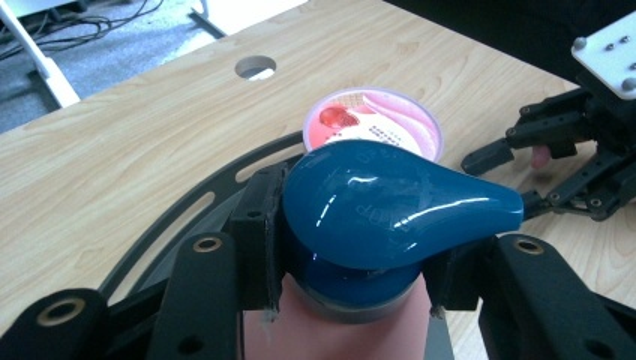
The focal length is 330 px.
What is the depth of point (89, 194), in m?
0.279
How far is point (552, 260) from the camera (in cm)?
6.6
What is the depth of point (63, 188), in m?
0.283
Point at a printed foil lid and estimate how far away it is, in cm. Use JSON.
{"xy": [375, 123], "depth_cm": 23.0}
